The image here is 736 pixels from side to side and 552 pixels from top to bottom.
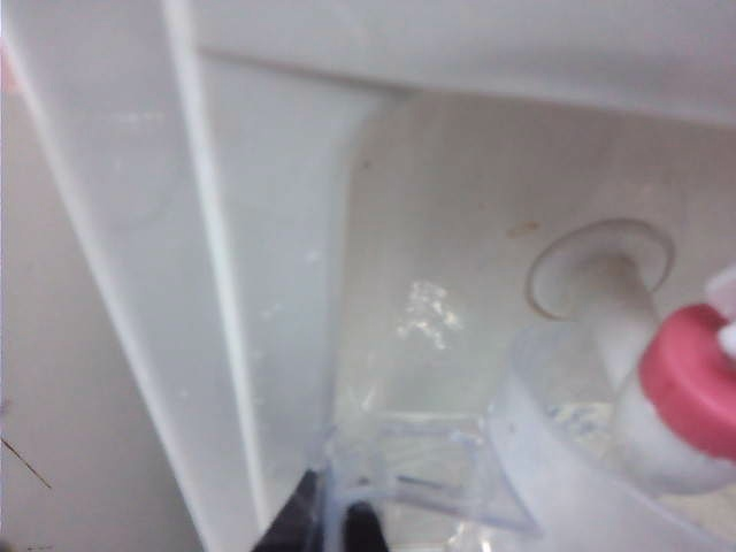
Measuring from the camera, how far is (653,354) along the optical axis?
0.09m

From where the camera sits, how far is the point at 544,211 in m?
0.12

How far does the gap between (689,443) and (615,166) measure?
0.200 feet

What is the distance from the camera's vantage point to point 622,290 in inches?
4.60

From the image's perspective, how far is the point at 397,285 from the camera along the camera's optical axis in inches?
5.18

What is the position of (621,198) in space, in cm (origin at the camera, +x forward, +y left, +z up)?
(11.8, -5.5, 1.8)

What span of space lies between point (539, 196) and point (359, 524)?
0.08m

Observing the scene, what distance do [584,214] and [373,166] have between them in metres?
0.05

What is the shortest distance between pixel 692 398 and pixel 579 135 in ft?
0.20

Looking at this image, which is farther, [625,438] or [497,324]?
[497,324]

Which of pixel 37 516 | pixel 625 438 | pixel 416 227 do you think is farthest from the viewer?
pixel 37 516

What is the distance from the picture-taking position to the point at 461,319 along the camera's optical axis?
13.7 cm

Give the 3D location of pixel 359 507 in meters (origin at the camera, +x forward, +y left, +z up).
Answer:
(0.086, 0.003, -0.038)

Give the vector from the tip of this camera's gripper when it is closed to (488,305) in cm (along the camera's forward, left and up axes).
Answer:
(4.0, -3.8, 3.1)

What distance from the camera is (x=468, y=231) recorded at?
123 millimetres

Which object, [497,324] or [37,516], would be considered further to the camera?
[37,516]

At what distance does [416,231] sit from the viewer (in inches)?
4.85

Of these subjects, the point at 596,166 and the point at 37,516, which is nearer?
the point at 596,166

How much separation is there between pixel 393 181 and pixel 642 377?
0.208ft

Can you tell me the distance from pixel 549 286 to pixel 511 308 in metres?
0.01

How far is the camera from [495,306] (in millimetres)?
135

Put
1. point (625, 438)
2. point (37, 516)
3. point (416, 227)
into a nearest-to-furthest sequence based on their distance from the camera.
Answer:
1. point (625, 438)
2. point (416, 227)
3. point (37, 516)

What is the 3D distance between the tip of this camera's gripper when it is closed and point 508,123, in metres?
0.08

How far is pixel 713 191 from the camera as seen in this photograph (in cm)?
11.8

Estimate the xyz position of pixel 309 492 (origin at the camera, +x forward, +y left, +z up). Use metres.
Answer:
(0.086, 0.011, -0.036)

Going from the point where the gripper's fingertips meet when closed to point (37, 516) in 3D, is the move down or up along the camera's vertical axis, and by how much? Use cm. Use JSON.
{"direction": "down", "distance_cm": 5.7}
